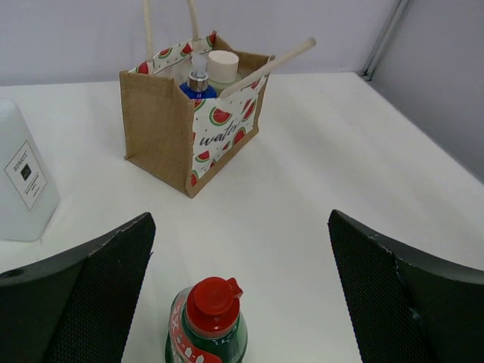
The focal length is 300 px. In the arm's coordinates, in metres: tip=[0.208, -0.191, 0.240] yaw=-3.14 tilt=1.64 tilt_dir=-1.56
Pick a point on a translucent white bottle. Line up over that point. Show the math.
Translucent white bottle: at (29, 196)
Going straight down, the gripper lands at: (211, 347)
Error right in the picture ~ -0.221 m
Error up in the picture ~ 0.128 m
Picture right, in the arm's axes = (cos(yaw), sin(yaw)) = (cos(-3.14), sin(-3.14)) = (-1.000, -0.002)
Picture up, in the arm's axes = (-sin(yaw), cos(yaw)) = (0.002, -1.000)
Move = error right * picture right + error up * picture up = -0.221 * (-1.000, -0.002) + 0.128 * (0.002, -1.000) = (0.221, -0.128) m
New position = tip + move = (0.208, -0.191) + (0.221, -0.128) = (0.429, -0.319) m
Distance to move = sqrt(0.221**2 + (-0.128)**2) = 0.255 m
Lined up before the move (within 0.02 m)? 0.255 >= 0.02, so no
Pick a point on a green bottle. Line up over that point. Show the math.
Green bottle: at (207, 327)
Going straight down, the gripper lands at: (211, 347)
Error right in the picture ~ -0.011 m
Error up in the picture ~ -0.037 m (as if seen from straight overhead; perspective puts the point's pixel above the landing spot)
Picture right, in the arm's axes = (cos(yaw), sin(yaw)) = (cos(-3.14), sin(-3.14)) = (-1.000, -0.002)
Picture up, in the arm's axes = (-sin(yaw), cos(yaw)) = (0.002, -1.000)
Move = error right * picture right + error up * picture up = -0.011 * (-1.000, -0.002) + (-0.037) * (0.002, -1.000) = (0.011, 0.037) m
New position = tip + move = (0.208, -0.191) + (0.011, 0.037) = (0.219, -0.154) m
Distance to move = sqrt(0.011**2 + 0.037**2) = 0.039 m
Lined up before the move (within 0.02 m)? 0.039 >= 0.02, so no
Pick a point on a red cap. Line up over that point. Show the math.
Red cap: at (212, 302)
Going straight down, the gripper lands at: (211, 347)
Error right in the picture ~ -0.010 m
Error up in the picture ~ -0.028 m (as if seen from straight overhead; perspective puts the point's pixel above the landing spot)
Picture right, in the arm's axes = (cos(yaw), sin(yaw)) = (cos(-3.14), sin(-3.14)) = (-1.000, -0.002)
Picture up, in the arm's axes = (-sin(yaw), cos(yaw)) = (0.002, -1.000)
Move = error right * picture right + error up * picture up = -0.010 * (-1.000, -0.002) + (-0.028) * (0.002, -1.000) = (0.010, 0.028) m
New position = tip + move = (0.208, -0.191) + (0.010, 0.028) = (0.218, -0.163) m
Distance to move = sqrt(0.010**2 + 0.028**2) = 0.030 m
Lined up before the move (within 0.02 m)? 0.030 >= 0.02, so no
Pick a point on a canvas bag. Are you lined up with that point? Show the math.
Canvas bag: at (182, 139)
Going straight down, the gripper lands at: (211, 347)
Error right in the picture ~ -0.063 m
Error up in the picture ~ 0.231 m
Picture right, in the arm's axes = (cos(yaw), sin(yaw)) = (cos(-3.14), sin(-3.14)) = (-1.000, -0.002)
Picture up, in the arm's axes = (-sin(yaw), cos(yaw)) = (0.002, -1.000)
Move = error right * picture right + error up * picture up = -0.063 * (-1.000, -0.002) + 0.231 * (0.002, -1.000) = (0.063, -0.231) m
New position = tip + move = (0.208, -0.191) + (0.063, -0.231) = (0.271, -0.422) m
Distance to move = sqrt(0.063**2 + (-0.231)**2) = 0.239 m
Lined up (within 0.02 m)? 0.239 >= 0.02, so no
